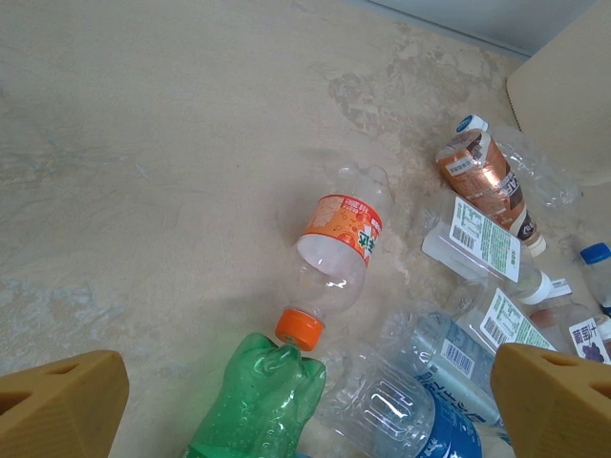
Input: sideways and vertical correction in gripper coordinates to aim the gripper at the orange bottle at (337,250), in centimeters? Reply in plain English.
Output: The alignment correction needed for the orange bottle at (337,250) in the gripper frame is 2.4 centimeters right and 6.3 centimeters down.
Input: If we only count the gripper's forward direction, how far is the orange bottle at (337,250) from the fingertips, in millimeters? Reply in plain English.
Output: To be level with the orange bottle at (337,250), the gripper must still advance 167 millimeters.
